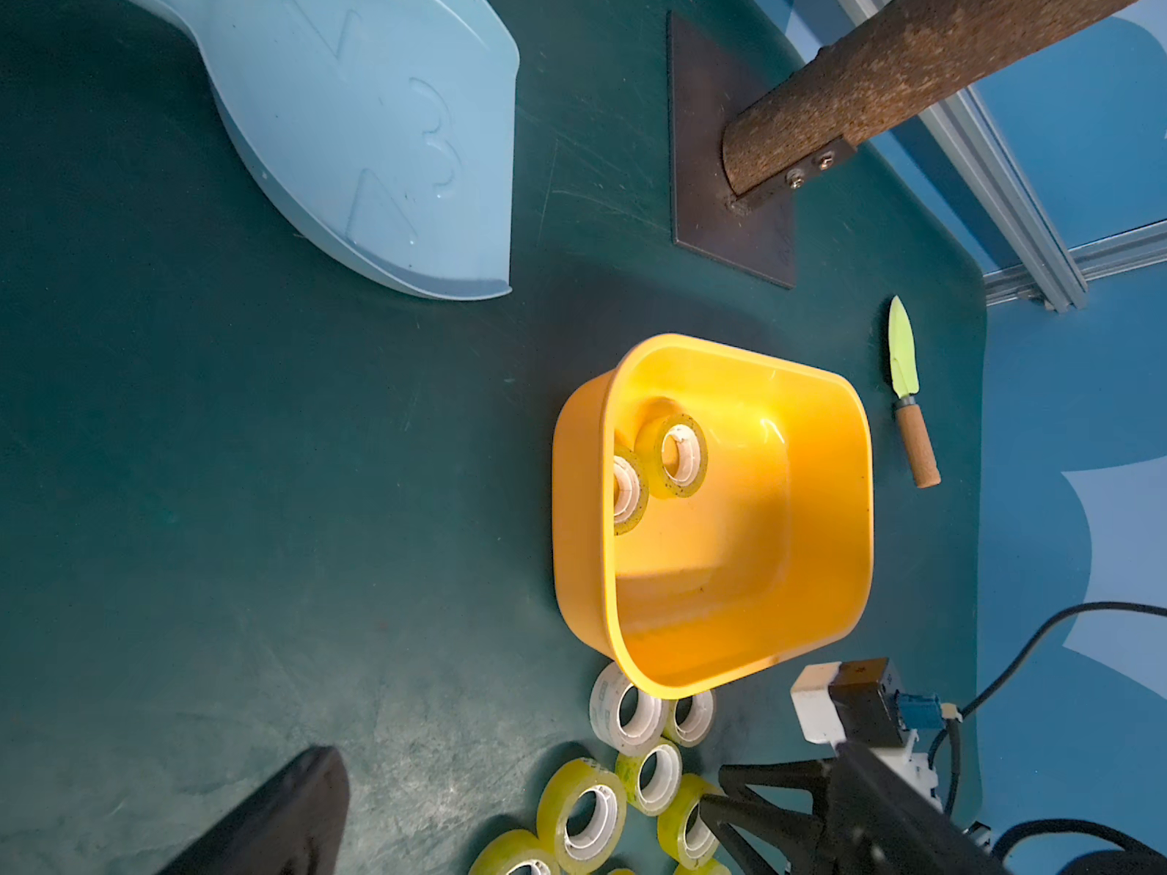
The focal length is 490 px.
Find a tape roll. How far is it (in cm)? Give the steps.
Position in the image: (599, 836)
Endpoints: (543, 792), (617, 841)
Span in pixels = √((617 - 543)² + (841 - 792)²) = 89 px
Physical span ≈ 5.0 cm
Depth = focal length · physical span / span in pixels = 490 · 5.0 / 89 = 27.5 cm
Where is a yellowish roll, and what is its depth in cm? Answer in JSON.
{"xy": [692, 843], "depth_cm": 31.2}
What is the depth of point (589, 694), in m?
0.279
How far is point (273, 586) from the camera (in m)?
0.191
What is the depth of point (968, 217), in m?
0.585
